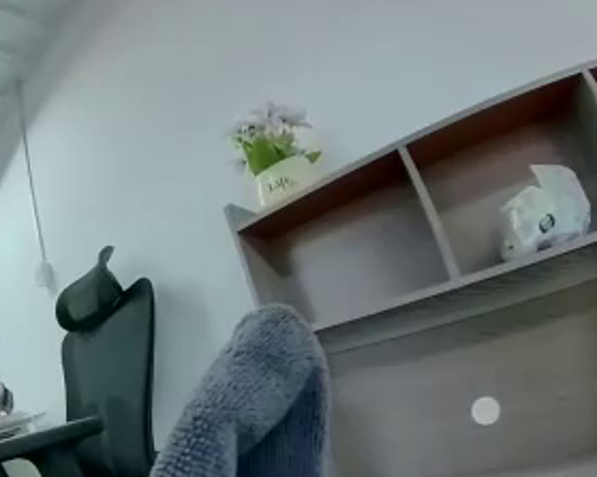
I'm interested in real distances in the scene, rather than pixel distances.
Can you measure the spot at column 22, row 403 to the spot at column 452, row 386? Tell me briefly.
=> Straight line: 1.942 m.
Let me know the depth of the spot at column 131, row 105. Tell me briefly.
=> Roughly 0.984 m.
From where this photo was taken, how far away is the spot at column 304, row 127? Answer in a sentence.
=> It's about 0.661 m away.
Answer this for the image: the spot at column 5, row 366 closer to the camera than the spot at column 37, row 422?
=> no
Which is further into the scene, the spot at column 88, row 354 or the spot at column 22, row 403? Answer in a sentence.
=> I think the spot at column 22, row 403.
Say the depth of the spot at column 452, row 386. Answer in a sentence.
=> The camera is 0.541 m from the spot at column 452, row 386.
